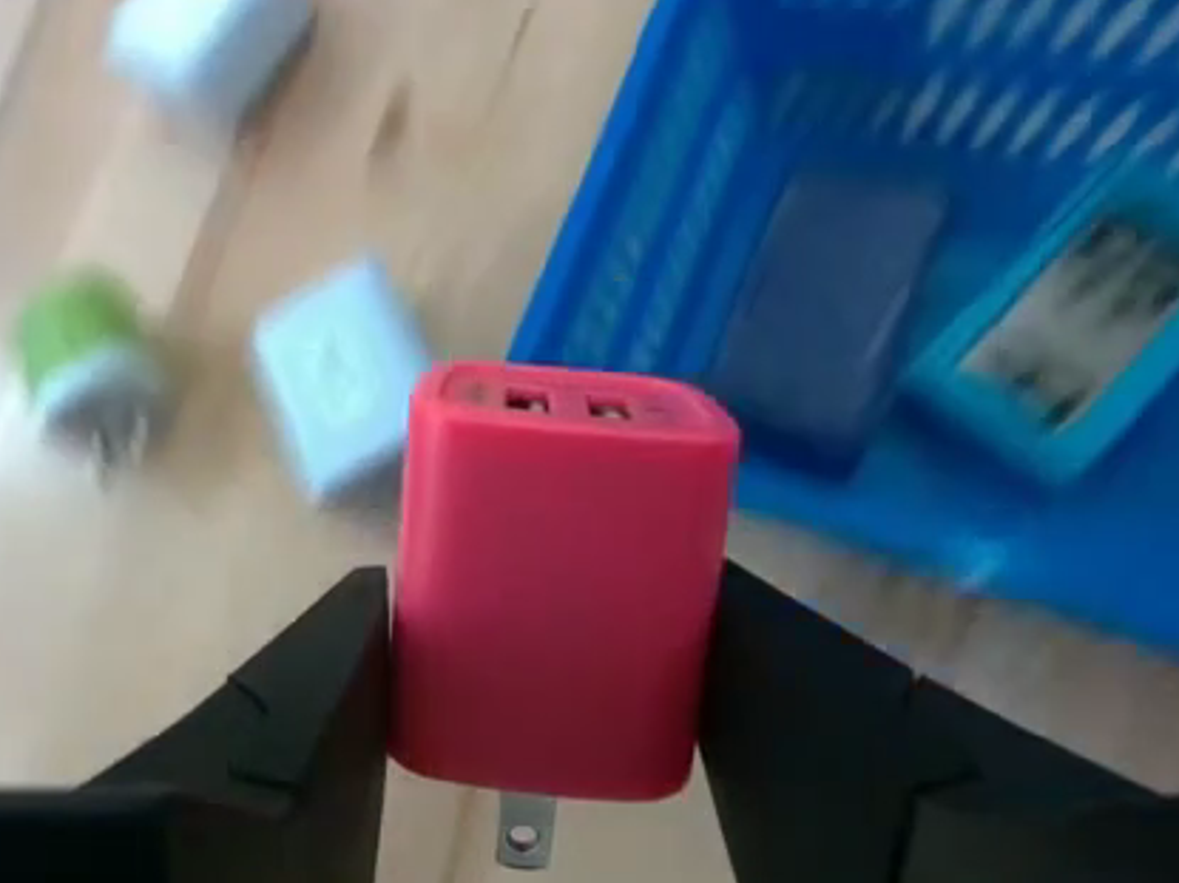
Tell which is farther away: the pale blue block at pixel <336, 404> or the red charger block at pixel <561, 577>. Answer in a sentence. -> As for the pale blue block at pixel <336, 404> and the red charger block at pixel <561, 577>, the farther away is the pale blue block.
Which is at a greater distance from the camera, the navy block at pixel <830, 313> or the green plug? Answer in a sentence. -> From the camera's viewpoint, the farther of the navy block at pixel <830, 313> and the green plug is the green plug.
What's the distance to the light blue box from the camera position? Answer in a sentence. -> The camera is separated from the light blue box by 0.170 metres.
Does the pale blue block at pixel <336, 404> stretch wider than 0.02 metres? Return a boolean. -> true
How wide does the hand have to open to take the navy block at pixel <830, 313>? Answer in a sentence. -> The span of the navy block at pixel <830, 313> from edge to edge is 0.031 metres.
